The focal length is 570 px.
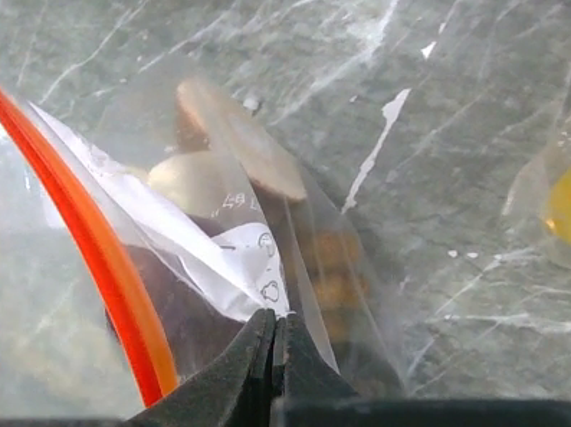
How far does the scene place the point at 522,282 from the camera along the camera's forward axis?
0.295m

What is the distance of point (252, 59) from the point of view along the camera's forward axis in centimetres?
38.3

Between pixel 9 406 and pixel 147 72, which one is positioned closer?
pixel 147 72

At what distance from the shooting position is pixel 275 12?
14.89 inches

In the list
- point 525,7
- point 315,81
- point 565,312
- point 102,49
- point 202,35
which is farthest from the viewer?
point 102,49

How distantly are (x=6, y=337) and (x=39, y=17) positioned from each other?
0.873ft

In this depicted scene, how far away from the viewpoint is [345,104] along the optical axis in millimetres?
350

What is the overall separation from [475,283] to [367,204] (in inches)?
3.05

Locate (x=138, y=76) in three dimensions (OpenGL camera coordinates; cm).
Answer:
(-10.8, 10.0, -42.5)

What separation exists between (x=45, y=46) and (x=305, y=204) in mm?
280

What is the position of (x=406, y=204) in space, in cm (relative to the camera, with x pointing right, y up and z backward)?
(7.0, 0.5, -32.7)

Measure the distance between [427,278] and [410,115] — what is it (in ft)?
0.310

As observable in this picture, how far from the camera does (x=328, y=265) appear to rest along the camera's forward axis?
329 millimetres

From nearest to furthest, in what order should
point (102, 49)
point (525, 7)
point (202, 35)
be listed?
point (525, 7) → point (202, 35) → point (102, 49)

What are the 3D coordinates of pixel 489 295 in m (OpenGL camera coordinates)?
(0.111, -0.045, -0.302)

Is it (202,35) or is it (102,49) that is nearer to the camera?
(202,35)

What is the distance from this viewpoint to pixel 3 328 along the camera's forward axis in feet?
1.550

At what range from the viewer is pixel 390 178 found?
0.333 m

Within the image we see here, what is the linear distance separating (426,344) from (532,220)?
8.9cm

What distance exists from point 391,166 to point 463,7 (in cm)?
9.6

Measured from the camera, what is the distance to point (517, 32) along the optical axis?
12.15 inches

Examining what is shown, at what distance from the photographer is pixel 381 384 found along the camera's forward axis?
318 mm

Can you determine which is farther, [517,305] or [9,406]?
[9,406]
